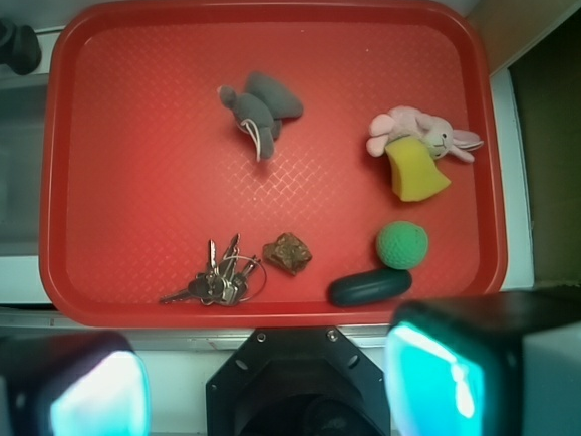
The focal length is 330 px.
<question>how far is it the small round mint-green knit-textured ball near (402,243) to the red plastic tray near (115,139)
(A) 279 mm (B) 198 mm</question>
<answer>A</answer>
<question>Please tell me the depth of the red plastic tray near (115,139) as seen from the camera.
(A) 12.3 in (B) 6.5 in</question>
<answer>A</answer>
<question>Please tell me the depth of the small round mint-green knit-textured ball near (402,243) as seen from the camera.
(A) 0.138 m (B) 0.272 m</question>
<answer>B</answer>
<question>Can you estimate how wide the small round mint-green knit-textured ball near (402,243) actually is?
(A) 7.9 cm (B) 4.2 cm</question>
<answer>B</answer>
